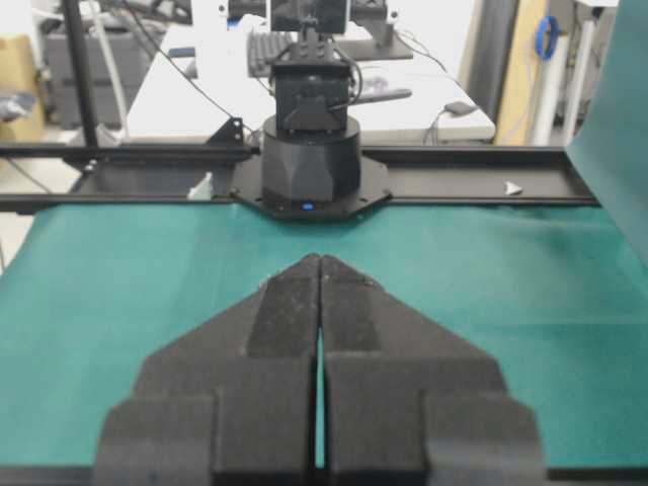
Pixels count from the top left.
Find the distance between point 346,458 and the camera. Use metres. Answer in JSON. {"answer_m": 0.083}
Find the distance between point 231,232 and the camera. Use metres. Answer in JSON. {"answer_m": 0.769}
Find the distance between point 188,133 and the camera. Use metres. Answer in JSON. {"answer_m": 1.068}
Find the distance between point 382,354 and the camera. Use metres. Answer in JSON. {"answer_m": 0.097}
